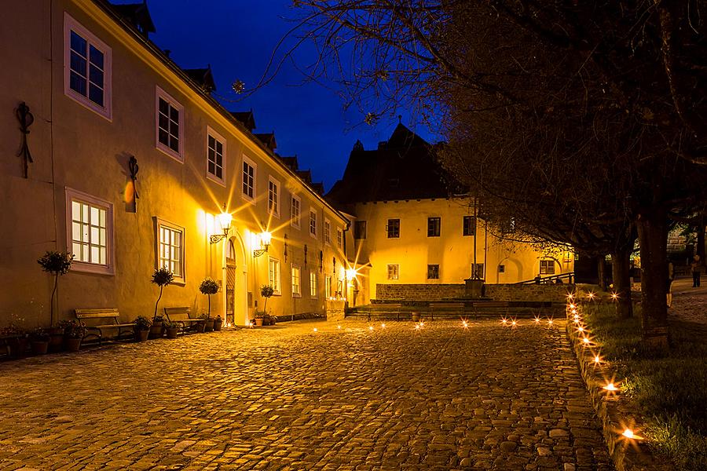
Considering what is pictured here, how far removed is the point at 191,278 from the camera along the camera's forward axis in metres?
14.8

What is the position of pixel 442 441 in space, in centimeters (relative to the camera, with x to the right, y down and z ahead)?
(71, 164, 438)

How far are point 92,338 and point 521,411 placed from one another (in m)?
8.54

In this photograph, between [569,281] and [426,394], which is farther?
[569,281]

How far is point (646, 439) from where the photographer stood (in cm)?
358

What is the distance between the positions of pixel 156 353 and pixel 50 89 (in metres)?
5.04

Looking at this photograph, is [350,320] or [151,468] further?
[350,320]

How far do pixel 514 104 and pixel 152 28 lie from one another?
11925 mm

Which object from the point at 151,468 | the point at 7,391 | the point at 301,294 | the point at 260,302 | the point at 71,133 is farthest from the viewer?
the point at 301,294

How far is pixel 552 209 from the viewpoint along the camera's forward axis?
1095 cm

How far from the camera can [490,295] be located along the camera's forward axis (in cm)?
3123

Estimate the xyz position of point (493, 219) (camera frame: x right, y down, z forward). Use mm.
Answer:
(4099, -471, 16109)

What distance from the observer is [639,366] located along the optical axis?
6.15 m

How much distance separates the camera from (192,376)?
736cm

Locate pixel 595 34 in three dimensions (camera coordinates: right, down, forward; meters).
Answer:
(1.70, -1.42, 3.88)

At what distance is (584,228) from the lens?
12.9 meters

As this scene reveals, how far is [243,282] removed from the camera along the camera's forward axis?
18594mm

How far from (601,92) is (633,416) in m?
2.55

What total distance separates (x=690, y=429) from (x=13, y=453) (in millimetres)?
4698

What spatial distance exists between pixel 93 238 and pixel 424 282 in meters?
30.7

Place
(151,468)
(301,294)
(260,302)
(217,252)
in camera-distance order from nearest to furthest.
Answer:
(151,468) < (217,252) < (260,302) < (301,294)

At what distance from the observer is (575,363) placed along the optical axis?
840 centimetres

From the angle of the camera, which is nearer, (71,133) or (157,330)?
(71,133)
